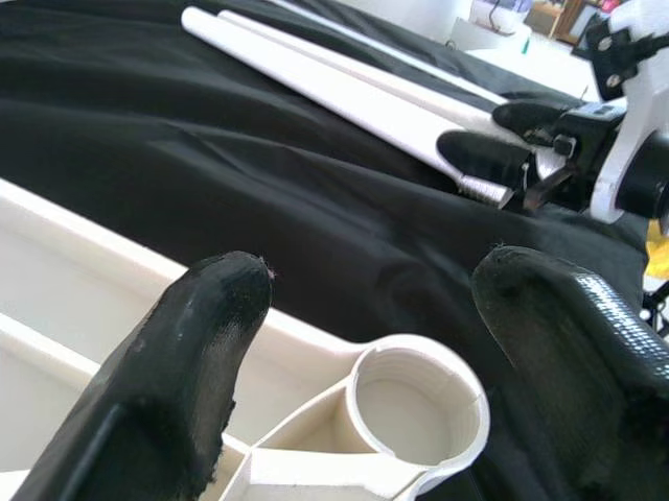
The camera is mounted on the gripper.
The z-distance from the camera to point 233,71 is 41.3 centimeters.
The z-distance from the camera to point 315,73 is 38.1 centimeters.
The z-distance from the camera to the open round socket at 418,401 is 19.0 centimeters.
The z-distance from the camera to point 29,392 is 15.6 centimeters.
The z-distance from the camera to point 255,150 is 31.6 centimeters.
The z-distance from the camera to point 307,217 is 27.2 centimeters.
